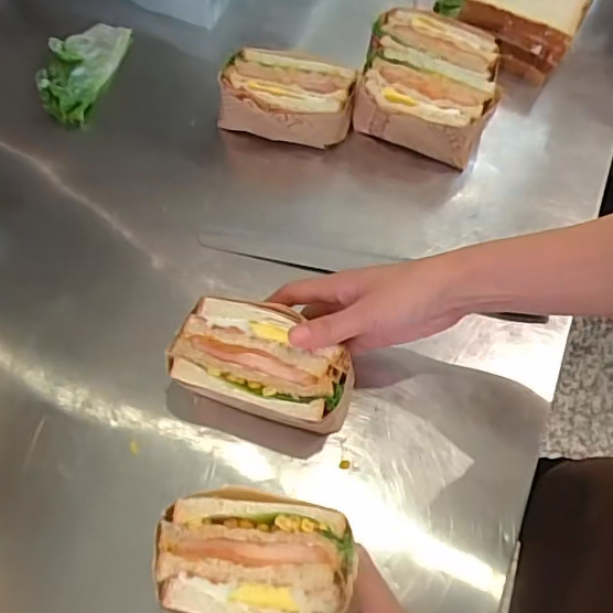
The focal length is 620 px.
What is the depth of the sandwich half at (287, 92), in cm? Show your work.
Opposite edges: (218, 83), (352, 107)
Real size ~ 13.4 cm
Size in pixels = sqrt((352 - 218)**2 + (107 - 83)**2) = 136 px
Depth = focal length * real size / size in pixels = 620 * 13.4 / 136 = 61.1 cm
